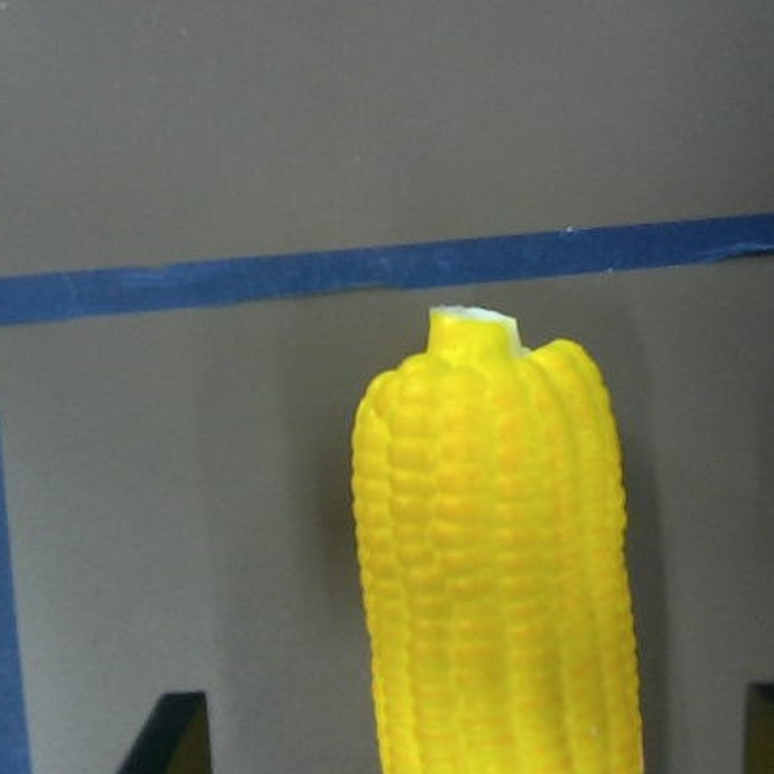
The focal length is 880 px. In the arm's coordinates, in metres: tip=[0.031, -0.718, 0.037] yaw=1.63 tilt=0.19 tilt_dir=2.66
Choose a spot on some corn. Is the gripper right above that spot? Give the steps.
Corn: pixel (488, 494)
Spot straight below the gripper: (471, 709)
Gap right in the picture ≈ 0.001 m
Gap up in the picture ≈ 0.040 m
Picture right, in the arm's axes = (cos(yaw), sin(yaw)) = (cos(1.63), sin(1.63)) = (-0.059, 0.998)
Picture up, in the arm's axes = (-sin(yaw), cos(yaw)) = (-0.998, -0.059)
Move = gap right × picture right + gap up × picture up = 0.001 × (-0.059, 0.998) + 0.040 × (-0.998, -0.059) = (-0.040, -0.001) m
New position = tip + move = (0.031, -0.718) + (-0.040, -0.001) = (-0.009, -0.719) m
Distance to move = √((-0.040)² + (-0.001)²) = 0.040 m
Lined up (within 0.02 m)? 0.040 ≥ 0.02, so no
